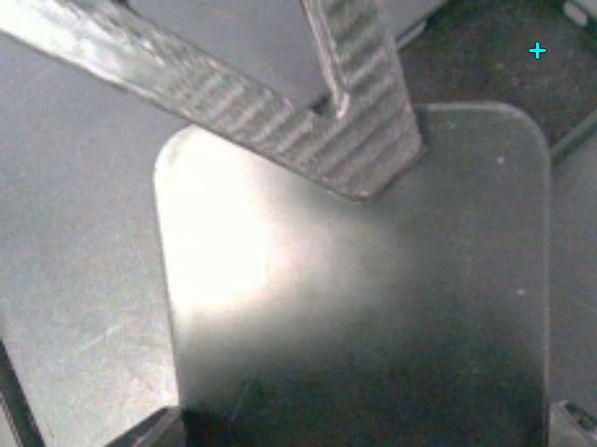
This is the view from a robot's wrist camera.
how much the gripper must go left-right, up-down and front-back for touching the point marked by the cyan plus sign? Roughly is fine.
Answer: The end effector reaches the point marked by the cyan plus sign with its fingertips after moving 67 millimeters right, 68 millimeters up and 129 millimeters forward.
